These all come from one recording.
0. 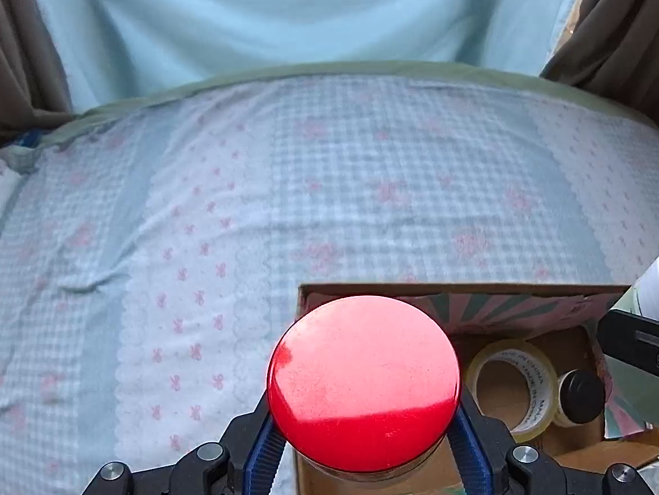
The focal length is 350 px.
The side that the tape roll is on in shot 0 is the right.
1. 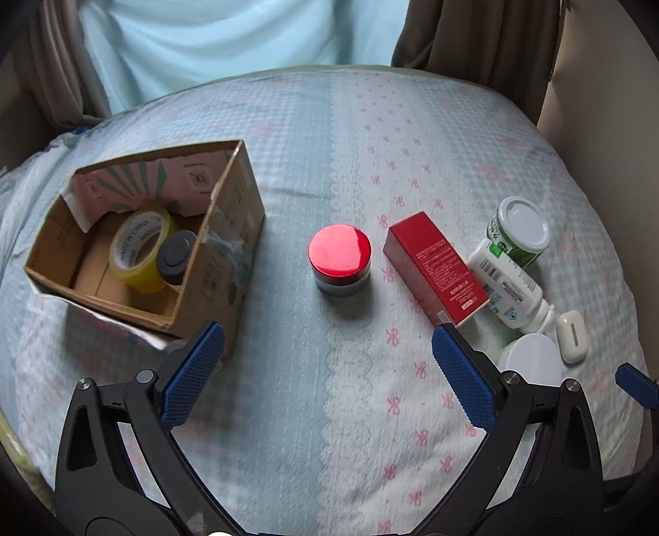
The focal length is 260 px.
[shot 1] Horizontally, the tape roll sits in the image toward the left.
